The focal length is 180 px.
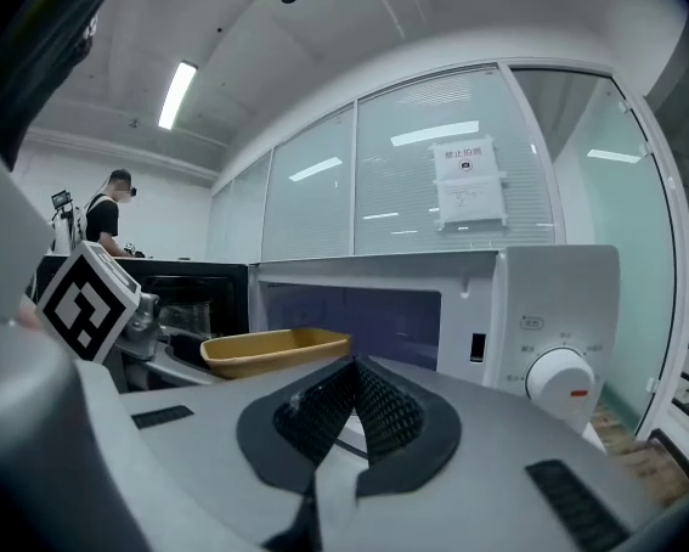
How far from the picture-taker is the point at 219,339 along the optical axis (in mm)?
198

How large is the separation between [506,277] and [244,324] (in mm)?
339

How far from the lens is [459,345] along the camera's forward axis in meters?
0.125

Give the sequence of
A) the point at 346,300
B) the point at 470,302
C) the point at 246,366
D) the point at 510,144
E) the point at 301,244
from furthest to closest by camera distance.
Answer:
the point at 301,244, the point at 510,144, the point at 346,300, the point at 246,366, the point at 470,302

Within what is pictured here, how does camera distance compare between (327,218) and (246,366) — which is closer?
(246,366)

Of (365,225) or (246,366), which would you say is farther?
(365,225)

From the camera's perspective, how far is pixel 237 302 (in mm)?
279

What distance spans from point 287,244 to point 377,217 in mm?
801

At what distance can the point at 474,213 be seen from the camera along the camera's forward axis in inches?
27.95

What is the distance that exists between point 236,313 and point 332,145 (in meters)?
1.394

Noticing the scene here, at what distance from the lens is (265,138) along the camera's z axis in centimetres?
179.9

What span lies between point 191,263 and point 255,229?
69.24 inches

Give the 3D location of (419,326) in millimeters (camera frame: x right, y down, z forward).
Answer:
(174, 119, 402)

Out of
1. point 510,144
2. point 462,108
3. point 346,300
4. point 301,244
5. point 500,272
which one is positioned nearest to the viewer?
point 500,272

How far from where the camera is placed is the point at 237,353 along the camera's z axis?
0.689ft

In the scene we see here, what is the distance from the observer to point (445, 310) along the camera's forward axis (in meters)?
0.132

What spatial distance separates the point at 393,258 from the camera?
6.02 inches

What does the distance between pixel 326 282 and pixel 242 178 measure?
8.580 ft

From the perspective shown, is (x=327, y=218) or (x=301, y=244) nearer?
(x=327, y=218)

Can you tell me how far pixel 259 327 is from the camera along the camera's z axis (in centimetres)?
29.5

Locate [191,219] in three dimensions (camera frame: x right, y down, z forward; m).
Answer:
(-2.734, -0.959, 2.673)

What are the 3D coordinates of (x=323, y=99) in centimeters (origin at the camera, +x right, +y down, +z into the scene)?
(-21.7, -162.2, 127.5)

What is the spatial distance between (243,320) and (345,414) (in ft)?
0.846
